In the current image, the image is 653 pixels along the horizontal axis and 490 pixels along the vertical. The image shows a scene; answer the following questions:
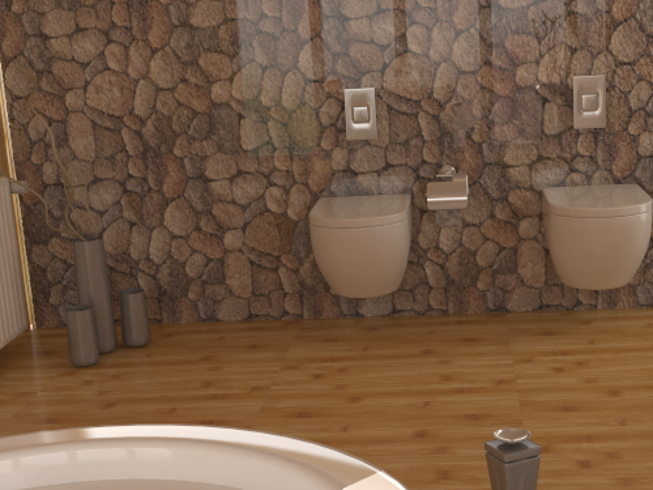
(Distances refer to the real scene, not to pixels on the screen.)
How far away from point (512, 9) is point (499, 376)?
4.73 feet

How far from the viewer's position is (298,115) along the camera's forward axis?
461 cm

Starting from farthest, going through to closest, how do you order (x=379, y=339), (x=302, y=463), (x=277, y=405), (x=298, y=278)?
(x=298, y=278), (x=379, y=339), (x=277, y=405), (x=302, y=463)

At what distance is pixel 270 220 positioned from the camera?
471 centimetres

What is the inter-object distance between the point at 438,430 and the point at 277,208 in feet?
4.99

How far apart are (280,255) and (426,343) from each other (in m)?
0.75

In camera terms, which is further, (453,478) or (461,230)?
(461,230)

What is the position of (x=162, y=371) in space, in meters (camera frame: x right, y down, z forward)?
(-0.60, 0.46, 4.21)

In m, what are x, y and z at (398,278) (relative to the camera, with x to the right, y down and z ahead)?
(0.28, 0.13, 4.40)

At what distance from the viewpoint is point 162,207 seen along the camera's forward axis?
475 cm

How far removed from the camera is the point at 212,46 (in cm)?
459

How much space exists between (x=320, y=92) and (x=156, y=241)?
916mm

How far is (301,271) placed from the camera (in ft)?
15.5

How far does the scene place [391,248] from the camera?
13.9ft

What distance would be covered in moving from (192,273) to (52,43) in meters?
1.07

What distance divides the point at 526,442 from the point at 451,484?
99 centimetres

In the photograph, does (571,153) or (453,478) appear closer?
(453,478)

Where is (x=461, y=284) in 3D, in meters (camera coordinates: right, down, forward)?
(0.55, 0.16, 4.68)

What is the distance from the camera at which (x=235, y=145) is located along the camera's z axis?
4660 mm

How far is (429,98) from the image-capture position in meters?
4.54

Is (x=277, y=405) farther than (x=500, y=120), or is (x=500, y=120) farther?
(x=500, y=120)

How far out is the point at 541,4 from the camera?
4426 millimetres

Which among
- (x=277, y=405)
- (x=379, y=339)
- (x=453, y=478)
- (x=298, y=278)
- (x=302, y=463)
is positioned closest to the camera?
(x=302, y=463)
